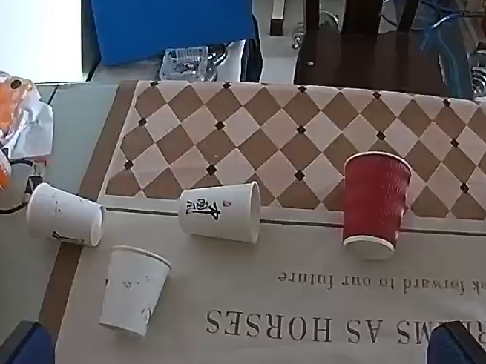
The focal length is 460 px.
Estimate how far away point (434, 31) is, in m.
1.71
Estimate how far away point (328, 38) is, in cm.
134.1
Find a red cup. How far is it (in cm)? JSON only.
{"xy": [372, 208], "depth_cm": 50.8}
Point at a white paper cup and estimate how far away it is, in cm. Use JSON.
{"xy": [211, 212], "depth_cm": 52.7}
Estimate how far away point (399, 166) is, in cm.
52.6
